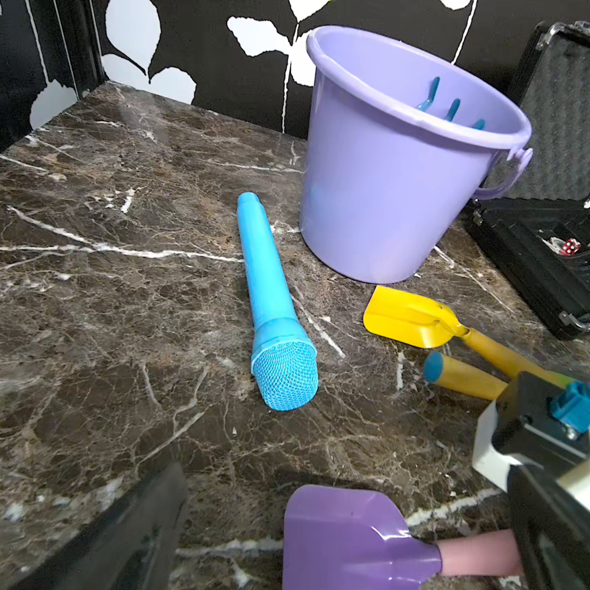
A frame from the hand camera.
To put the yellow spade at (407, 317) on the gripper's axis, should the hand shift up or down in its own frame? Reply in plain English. The gripper should go down.
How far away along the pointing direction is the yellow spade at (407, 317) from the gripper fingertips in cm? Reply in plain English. About 21.4 centimetres.
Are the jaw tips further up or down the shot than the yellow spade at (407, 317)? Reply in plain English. The jaw tips are further down in the shot.
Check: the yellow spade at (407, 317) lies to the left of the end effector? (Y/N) N.
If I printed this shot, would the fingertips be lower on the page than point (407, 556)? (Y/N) N.
